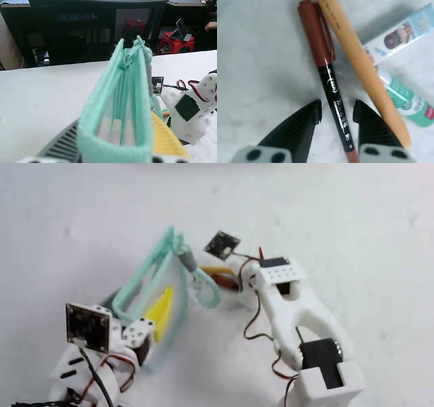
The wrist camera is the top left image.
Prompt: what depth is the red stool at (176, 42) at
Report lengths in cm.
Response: Approximately 150.9 centimeters.

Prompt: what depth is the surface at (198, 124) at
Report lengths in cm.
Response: Approximately 26.4 centimeters.

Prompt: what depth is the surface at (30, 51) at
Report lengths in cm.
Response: Approximately 158.6 centimeters.

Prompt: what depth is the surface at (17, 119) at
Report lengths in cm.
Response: Approximately 33.6 centimeters.

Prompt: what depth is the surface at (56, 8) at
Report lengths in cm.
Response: Approximately 52.5 centimeters.

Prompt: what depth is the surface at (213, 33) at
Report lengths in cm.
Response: Approximately 155.4 centimeters.

